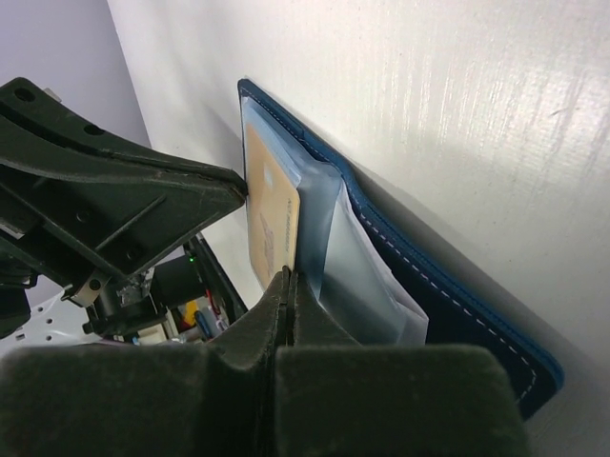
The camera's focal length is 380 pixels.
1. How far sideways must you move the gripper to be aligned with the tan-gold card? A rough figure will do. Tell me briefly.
Roughly 6 mm left for the tan-gold card.
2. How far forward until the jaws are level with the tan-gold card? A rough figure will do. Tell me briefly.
18 mm.
